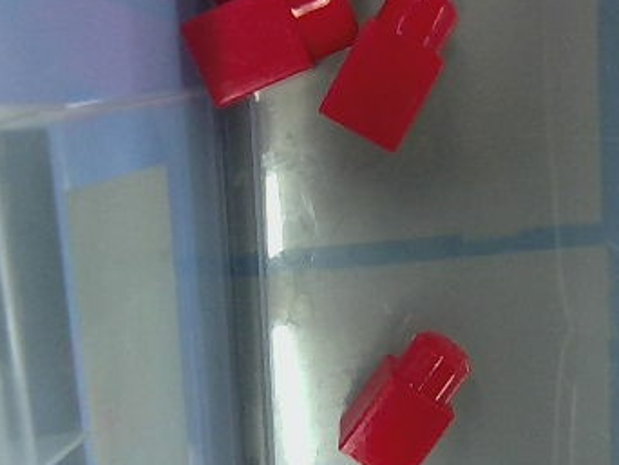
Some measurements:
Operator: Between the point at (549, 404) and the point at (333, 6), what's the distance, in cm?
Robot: 18.4
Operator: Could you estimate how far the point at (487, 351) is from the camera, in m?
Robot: 0.343
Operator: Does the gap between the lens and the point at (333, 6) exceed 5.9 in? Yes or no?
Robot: yes
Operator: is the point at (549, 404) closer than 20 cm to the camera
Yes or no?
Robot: no
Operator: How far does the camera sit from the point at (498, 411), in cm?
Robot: 34.7
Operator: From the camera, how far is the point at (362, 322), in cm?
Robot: 34.2
